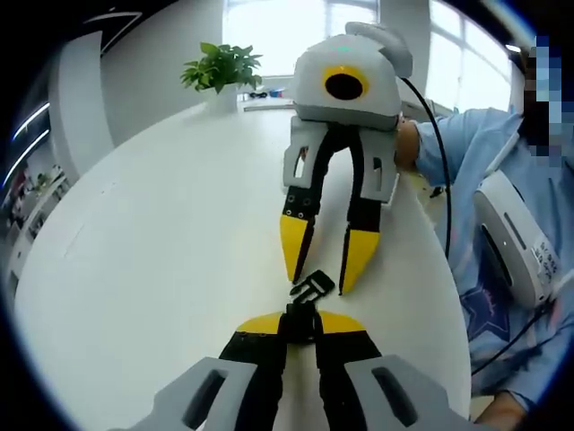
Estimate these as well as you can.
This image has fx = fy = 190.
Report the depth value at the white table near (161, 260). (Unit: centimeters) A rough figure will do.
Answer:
15 cm
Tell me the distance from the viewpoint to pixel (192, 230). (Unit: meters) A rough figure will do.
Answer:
0.18 m
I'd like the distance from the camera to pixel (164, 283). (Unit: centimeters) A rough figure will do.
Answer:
13 cm
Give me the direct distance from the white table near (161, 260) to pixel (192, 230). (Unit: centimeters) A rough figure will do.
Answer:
5 cm
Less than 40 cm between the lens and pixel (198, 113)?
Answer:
no
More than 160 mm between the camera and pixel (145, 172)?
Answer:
yes
